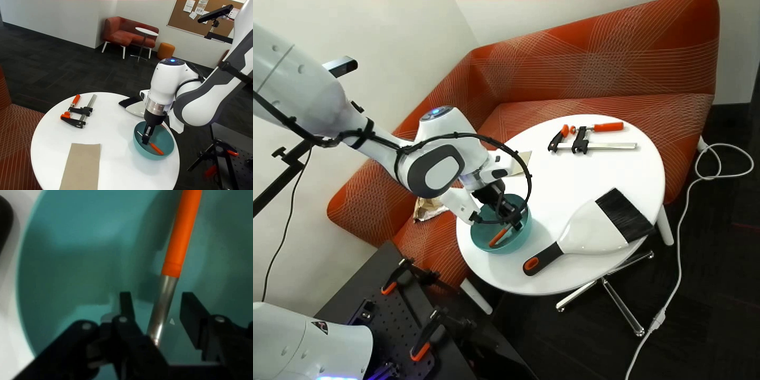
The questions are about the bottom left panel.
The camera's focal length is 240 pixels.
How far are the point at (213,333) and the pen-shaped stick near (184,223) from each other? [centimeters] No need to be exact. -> 7 centimeters.
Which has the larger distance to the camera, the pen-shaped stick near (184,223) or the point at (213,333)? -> The pen-shaped stick near (184,223).
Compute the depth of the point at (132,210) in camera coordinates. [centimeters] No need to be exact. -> 16 centimeters.
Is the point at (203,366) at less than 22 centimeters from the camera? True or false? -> True.
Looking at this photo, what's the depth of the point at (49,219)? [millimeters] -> 112 millimeters.
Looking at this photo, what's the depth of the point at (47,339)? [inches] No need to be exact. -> 5 inches.
